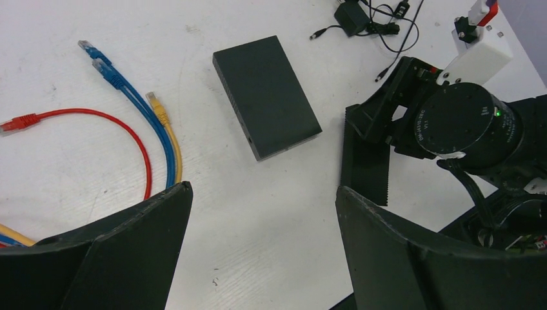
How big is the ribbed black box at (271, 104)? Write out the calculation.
Physical size ≈ 15.8 cm
Opposite edges: (243, 44), (290, 146)
Size in pixels = √((290 - 243)² + (146 - 44)²) = 112 px
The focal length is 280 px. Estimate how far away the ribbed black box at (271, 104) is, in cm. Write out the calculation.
Depth = focal length × physical size / size in pixels = 280 × 15.8 / 112 = 39.5 cm
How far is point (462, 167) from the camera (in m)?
0.221
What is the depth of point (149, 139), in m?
0.363
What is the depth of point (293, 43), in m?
0.442
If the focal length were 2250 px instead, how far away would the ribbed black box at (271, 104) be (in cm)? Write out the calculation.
Depth = focal length × physical size / size in pixels = 2250 × 15.8 / 112 = 317.4 cm
